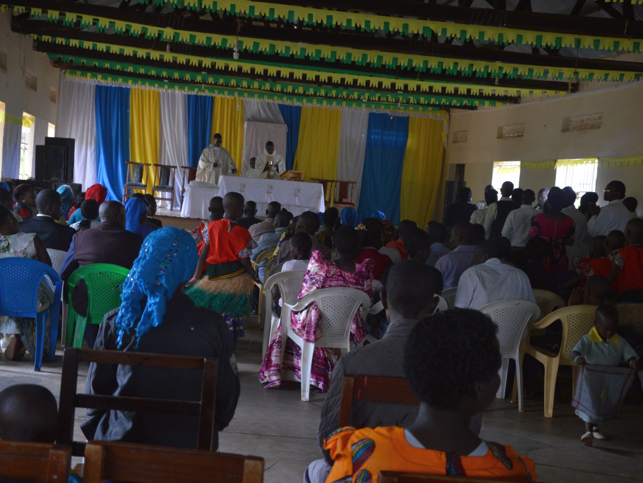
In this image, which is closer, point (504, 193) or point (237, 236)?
point (237, 236)

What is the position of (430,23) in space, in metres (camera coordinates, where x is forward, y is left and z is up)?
(6.87, -1.18, 2.37)

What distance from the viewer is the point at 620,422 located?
411 centimetres

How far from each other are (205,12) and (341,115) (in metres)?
7.08

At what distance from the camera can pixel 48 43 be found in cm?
1092

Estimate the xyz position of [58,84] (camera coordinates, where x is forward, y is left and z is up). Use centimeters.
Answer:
(1372, 578, 344)

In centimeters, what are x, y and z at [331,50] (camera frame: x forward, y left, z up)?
(825, -13, 250)

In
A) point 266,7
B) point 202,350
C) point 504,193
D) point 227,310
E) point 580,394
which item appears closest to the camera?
point 202,350

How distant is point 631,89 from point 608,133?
28.6 inches

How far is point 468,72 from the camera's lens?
9325mm

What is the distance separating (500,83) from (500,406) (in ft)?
24.5

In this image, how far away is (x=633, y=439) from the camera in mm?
3762

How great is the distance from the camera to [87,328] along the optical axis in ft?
13.2

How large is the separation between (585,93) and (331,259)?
757cm

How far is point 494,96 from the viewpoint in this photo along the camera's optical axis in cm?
1241

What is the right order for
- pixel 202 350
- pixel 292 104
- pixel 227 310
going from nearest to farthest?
1. pixel 202 350
2. pixel 227 310
3. pixel 292 104

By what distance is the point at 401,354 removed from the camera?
1.98 metres

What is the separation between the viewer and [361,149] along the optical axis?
1572 centimetres

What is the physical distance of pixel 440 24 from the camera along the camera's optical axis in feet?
22.5

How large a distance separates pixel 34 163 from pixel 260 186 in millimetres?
4178

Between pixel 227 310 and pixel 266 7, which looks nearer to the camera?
pixel 227 310

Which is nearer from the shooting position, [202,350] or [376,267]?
[202,350]

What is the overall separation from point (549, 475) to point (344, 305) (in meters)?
1.46
